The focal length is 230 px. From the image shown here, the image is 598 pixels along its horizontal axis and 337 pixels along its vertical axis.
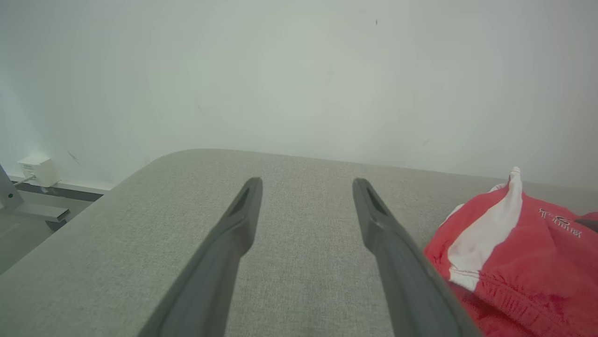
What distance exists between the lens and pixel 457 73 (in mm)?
497

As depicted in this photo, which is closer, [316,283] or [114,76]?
[316,283]

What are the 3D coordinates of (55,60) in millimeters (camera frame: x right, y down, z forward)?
(-663, -320, 571)

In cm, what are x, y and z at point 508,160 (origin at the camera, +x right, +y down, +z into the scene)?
(54.9, -4.6, 57.7)

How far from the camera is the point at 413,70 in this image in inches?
19.84

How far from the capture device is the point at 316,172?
373 millimetres

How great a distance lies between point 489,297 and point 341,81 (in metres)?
0.489

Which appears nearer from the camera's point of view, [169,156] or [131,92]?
[169,156]

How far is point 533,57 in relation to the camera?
1.525 feet

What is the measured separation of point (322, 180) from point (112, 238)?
27.3 centimetres

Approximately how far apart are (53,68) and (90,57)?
14.0 centimetres

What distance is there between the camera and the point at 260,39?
19.90 inches

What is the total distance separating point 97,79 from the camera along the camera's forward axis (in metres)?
0.584

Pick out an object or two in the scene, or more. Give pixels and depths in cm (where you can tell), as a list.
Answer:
- pale wall (299,70): 52.8 cm
- small white box (40,170)
- garment (518,252): 18.8 cm

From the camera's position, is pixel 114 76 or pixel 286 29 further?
pixel 114 76

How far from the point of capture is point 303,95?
21.75 inches

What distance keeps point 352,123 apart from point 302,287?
0.460m

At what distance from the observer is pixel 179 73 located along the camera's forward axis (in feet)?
1.823
